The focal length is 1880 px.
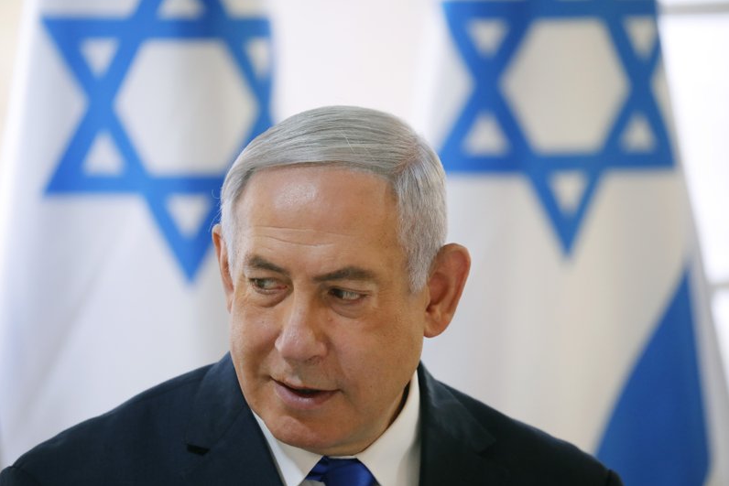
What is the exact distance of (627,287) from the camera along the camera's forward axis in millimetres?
6551

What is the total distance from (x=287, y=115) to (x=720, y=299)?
218 cm

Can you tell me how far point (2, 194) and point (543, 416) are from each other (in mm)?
2014

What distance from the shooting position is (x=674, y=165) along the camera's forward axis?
657 cm

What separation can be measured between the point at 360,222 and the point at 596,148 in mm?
3165

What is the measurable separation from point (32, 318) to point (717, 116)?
2907 mm

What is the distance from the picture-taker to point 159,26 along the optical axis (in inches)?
253

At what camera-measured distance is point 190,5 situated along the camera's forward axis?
21.2 feet

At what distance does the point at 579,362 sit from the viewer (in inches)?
258

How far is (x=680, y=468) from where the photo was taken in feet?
21.2

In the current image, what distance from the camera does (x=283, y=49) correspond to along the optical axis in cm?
654

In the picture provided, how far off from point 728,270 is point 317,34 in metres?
2.09

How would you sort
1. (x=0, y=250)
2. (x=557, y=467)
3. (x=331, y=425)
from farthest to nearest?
(x=0, y=250)
(x=557, y=467)
(x=331, y=425)

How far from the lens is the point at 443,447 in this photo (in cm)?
424

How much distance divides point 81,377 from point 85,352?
0.27ft

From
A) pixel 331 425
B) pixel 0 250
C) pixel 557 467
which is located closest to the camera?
pixel 331 425

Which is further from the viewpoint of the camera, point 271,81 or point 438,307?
point 271,81

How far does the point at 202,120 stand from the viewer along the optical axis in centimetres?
639

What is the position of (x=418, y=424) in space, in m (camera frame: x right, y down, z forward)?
(0.13, 0.42, 4.36)

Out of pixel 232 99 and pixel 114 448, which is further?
pixel 232 99

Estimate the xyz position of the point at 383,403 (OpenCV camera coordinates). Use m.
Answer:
(0.04, 0.32, 3.72)

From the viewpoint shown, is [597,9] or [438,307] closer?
[438,307]

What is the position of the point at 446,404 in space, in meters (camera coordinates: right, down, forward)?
(0.19, 0.38, 4.47)
